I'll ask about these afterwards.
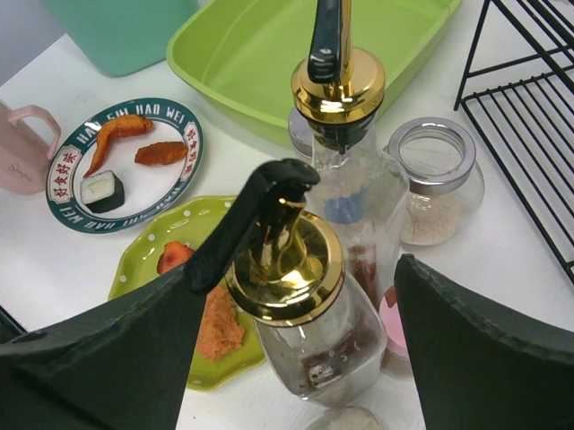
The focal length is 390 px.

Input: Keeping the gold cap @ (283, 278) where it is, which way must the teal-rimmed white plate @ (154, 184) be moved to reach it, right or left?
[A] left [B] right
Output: [B]
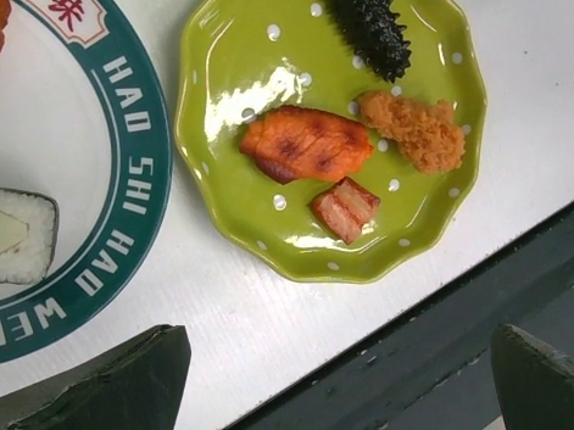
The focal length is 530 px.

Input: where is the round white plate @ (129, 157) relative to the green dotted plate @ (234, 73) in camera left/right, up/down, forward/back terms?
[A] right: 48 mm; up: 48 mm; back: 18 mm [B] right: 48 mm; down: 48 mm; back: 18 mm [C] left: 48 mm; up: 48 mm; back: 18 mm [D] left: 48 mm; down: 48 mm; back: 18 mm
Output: [D]
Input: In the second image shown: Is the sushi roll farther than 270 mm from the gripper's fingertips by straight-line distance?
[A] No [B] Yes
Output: [A]
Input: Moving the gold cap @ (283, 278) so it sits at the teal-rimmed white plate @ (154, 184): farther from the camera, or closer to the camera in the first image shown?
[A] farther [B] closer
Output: [A]
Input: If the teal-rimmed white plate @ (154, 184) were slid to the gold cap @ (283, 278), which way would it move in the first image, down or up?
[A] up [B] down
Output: [B]
